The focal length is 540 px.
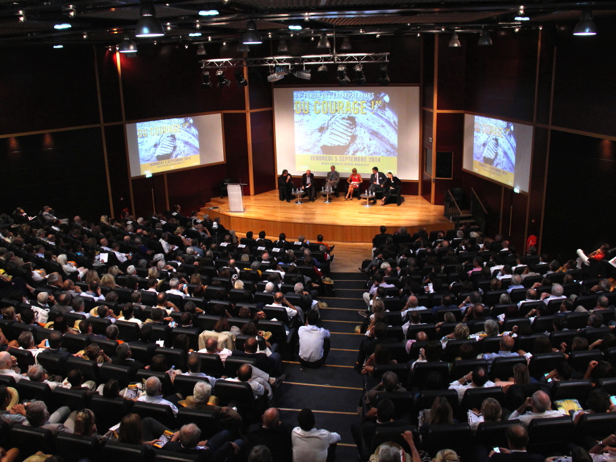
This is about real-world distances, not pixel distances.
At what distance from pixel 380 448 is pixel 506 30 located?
11499 millimetres

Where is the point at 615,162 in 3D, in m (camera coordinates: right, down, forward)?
(5.36, -1.19, 9.45)

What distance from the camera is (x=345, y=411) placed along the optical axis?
240 inches

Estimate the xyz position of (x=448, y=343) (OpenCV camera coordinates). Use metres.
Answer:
(1.52, 1.22, 5.84)

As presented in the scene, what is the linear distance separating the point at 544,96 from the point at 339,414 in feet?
27.9

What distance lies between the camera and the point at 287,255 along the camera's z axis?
33.0 feet

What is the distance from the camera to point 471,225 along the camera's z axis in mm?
14181

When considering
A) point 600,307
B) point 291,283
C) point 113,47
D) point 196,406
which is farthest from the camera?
point 113,47

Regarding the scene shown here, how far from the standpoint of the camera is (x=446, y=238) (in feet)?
38.3

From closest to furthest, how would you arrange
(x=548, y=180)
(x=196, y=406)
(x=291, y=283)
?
(x=196, y=406), (x=291, y=283), (x=548, y=180)

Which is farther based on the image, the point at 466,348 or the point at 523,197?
the point at 523,197

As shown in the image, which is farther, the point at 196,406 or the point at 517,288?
the point at 517,288

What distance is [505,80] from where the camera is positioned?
12.9 m

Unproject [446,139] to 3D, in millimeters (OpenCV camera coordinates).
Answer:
(3940, -2614, 15333)

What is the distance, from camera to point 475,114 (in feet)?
47.0

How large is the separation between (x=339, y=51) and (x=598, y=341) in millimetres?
12730

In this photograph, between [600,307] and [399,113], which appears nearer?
[600,307]

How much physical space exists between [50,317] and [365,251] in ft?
26.0

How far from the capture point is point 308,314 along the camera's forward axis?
6856 millimetres

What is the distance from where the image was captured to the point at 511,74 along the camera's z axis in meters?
12.6

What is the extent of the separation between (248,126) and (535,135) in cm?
893

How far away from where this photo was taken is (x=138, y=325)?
653cm

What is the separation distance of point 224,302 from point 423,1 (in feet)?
15.9
